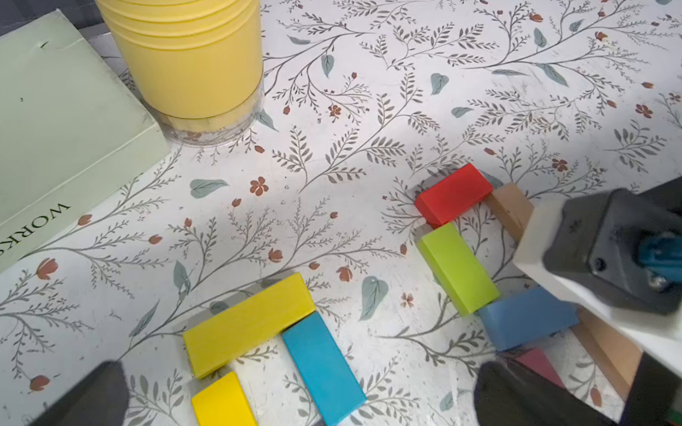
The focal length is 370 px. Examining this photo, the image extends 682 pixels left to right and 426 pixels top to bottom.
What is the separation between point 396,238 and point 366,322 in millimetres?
69

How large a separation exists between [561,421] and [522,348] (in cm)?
23.4

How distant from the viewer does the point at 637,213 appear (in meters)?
0.143

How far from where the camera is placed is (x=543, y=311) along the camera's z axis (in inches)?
11.46

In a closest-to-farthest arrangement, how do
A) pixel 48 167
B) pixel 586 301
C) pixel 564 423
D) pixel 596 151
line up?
1. pixel 564 423
2. pixel 586 301
3. pixel 48 167
4. pixel 596 151

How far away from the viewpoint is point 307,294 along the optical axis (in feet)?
0.889

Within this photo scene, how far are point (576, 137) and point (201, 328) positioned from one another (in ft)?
1.243

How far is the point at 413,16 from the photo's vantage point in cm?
43.1

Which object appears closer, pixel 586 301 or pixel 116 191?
pixel 586 301

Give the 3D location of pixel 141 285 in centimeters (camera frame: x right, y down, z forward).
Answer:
(-15.1, 5.0, 26.8)

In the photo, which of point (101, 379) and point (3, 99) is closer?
point (101, 379)

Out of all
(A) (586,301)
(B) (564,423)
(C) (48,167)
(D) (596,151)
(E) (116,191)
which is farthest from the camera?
(D) (596,151)

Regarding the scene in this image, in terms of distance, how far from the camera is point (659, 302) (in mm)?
141

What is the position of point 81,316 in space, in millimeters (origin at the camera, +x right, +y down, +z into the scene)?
(-188, 70, 254)

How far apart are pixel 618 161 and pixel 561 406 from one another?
0.263 m

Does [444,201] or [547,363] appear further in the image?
[444,201]

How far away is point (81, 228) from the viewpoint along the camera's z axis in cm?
27.7

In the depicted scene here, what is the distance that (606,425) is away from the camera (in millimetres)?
190

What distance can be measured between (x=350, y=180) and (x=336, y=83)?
0.109 meters

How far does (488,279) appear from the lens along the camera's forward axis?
29.5 centimetres

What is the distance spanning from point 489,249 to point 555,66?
0.776 ft

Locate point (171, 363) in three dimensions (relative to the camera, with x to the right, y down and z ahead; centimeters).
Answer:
(-11.8, 9.6, 25.2)

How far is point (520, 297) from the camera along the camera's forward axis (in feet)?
0.959
